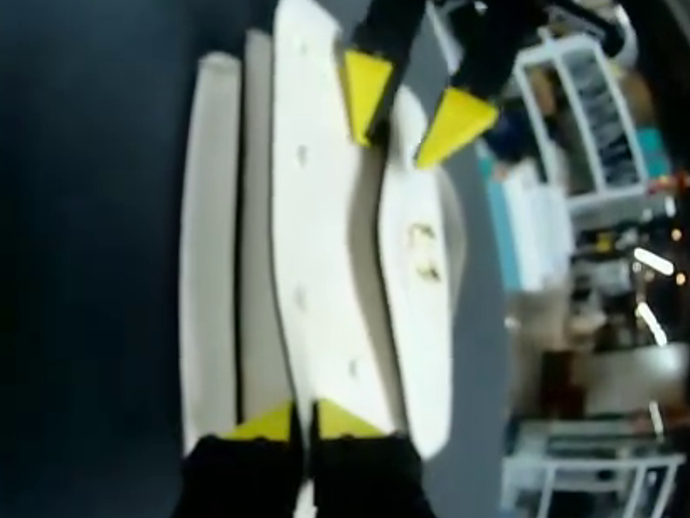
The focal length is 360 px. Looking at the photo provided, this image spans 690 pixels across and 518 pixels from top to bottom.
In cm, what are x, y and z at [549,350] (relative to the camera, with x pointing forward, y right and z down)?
(359.7, 240.5, 103.3)

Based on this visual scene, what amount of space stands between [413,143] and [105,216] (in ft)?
0.481

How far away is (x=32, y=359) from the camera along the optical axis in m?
0.080

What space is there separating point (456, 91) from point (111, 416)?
0.177m

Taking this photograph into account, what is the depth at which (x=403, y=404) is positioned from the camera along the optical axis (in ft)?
0.444

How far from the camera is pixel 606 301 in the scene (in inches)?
125.62

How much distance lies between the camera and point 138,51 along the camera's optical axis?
0.122 metres

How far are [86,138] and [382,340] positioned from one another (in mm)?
137

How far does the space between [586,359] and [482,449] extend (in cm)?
403.2

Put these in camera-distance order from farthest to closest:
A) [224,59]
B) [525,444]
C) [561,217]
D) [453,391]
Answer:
[525,444] → [561,217] → [453,391] → [224,59]

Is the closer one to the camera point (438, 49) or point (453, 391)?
point (453, 391)

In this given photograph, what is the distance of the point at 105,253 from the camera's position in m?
0.107

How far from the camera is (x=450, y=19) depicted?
3.056 m

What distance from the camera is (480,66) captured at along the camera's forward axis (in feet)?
0.418

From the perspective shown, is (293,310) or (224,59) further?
(224,59)

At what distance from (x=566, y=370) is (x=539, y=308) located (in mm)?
839

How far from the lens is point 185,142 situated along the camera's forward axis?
0.454 ft

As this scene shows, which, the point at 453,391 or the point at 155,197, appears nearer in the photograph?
the point at 155,197

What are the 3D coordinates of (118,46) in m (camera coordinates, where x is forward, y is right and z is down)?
(0.114, -0.096, -0.096)

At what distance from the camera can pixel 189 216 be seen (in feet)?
0.434

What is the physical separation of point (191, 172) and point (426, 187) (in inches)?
4.47

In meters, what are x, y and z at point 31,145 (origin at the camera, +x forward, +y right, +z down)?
(0.086, -0.109, -0.042)

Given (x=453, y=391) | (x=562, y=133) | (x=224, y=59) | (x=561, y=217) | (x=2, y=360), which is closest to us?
(x=2, y=360)
